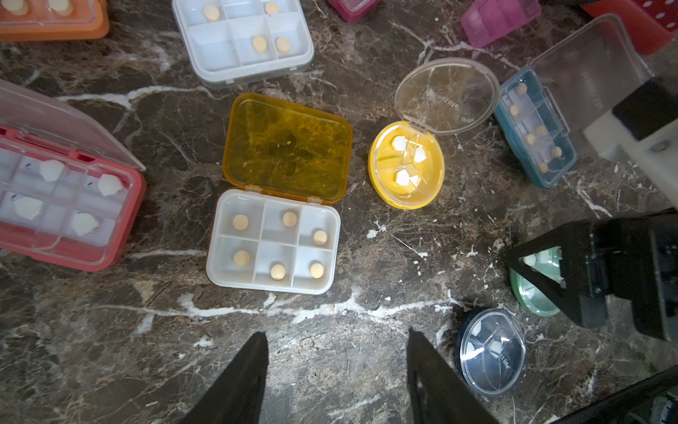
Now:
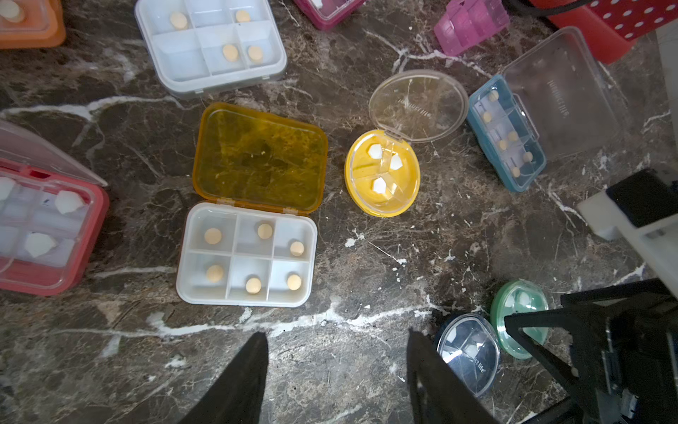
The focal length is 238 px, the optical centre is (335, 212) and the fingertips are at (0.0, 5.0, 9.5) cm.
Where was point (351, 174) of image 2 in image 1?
[375, 165]
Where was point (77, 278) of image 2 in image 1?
[116, 257]
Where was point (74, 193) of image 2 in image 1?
[115, 176]
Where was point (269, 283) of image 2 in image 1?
[294, 270]
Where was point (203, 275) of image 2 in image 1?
[230, 259]
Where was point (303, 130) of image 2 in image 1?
[328, 120]
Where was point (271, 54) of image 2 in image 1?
[298, 46]
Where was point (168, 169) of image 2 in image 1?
[200, 157]
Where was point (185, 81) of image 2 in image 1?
[217, 71]
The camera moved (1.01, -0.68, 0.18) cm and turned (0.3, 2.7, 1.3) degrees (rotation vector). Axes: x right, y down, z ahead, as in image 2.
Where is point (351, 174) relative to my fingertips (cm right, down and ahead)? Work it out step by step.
Same point in image 1: (375, 165)
Lens distortion: small
Corrected for the turn = (375, 165) rotated by (-0.3, -2.7, -1.3) degrees = (362, 166)
Disparity in x = 362 − 351 = 11 px
Pixels from centre = 362 − 335 = 27 px
Depth = (focal length × move right − pixels from centre × move ahead) / disparity = (238 × 1.01 − 27 × 0.18) / 11 = (240.38 − 4.86) / 11 = 235.52 / 11 = 21.4 cm
Right of the camera ≈ 1.5 cm
Down from the camera ≈ -3.2 cm
From the fingertips = (right, down, depth) − fingertips = (1.5, -3.2, 21.4) − (0.0, 5.0, 9.5) = (1.5, -8.2, 11.9) cm
Would the fingertips close on that exact spot? no
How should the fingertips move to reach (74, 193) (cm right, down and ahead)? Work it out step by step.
Same point in image 1: (115, 176)
Lens distortion: small
Corrected for the turn = (115, 176) rotated by (-0.3, -2.7, -1.3) degrees = (93, 181)
Disparity in x = 93 − 74 = 19 px
Pixels from centre = 93 − 335 = -242 px
Depth = (focal length × move right − pixels from centre × move ahead) / disparity = (238 × 1.01 − (-242) × 0.18) / 19 = (240.38 − (-43.56)) / 19 = 283.94 / 19 = 14.9 cm
Right of the camera = (x − centre x) × depth / focal length = (74 − 335) × 14.9 / 238 = -16.3 cm
Down from the camera = (y − centre y) × depth / focal length = (193 − 212) × 14.9 / 238 = -1.2 cm
From the fingertips = (right, down, depth) − fingertips = (-16.3, -1.2, 14.9) − (0.0, 5.0, 9.5) = (-16.3, -6.2, 5.4) cm
Would the fingertips close on that exact spot? no
